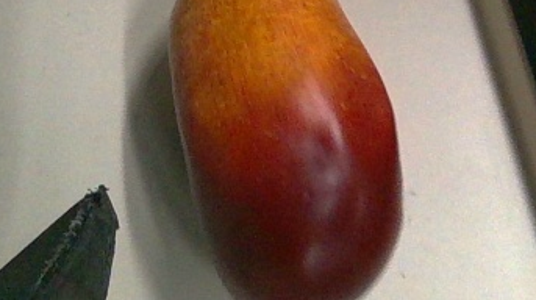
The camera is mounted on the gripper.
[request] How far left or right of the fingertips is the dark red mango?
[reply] 16 mm to the left
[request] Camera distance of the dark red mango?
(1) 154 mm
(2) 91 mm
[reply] (1) 154 mm
